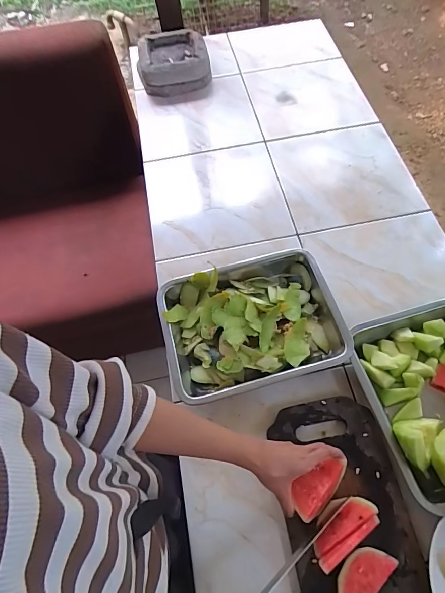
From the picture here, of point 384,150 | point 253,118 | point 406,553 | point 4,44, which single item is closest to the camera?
point 406,553

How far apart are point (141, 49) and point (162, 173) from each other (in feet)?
1.191

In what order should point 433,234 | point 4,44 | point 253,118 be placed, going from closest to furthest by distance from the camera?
point 433,234
point 253,118
point 4,44

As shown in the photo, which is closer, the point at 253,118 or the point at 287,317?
the point at 287,317

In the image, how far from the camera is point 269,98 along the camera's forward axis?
107.1cm

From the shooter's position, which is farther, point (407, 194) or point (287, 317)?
point (407, 194)

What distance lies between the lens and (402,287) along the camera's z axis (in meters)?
0.701

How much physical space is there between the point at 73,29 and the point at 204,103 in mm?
411

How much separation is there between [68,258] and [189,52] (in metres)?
0.691

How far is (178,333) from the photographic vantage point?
686 mm

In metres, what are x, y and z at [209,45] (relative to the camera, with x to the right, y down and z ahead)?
(-0.031, -0.730, 1.157)

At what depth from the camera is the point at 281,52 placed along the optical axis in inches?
45.91

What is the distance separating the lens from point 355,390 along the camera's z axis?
0.608 meters

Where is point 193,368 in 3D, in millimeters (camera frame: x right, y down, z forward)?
(-47, 128, 647)

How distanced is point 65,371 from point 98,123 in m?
1.119

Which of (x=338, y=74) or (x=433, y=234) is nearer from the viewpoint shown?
(x=433, y=234)

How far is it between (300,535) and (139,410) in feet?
1.035

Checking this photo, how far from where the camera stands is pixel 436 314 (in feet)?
2.051

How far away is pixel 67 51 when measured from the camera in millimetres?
1098

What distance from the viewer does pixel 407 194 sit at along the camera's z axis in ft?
2.630

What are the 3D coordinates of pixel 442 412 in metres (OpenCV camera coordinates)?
(0.358, 0.190, 0.561)

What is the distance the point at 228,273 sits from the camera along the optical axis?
2.370ft

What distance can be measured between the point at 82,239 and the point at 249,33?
80.4 centimetres
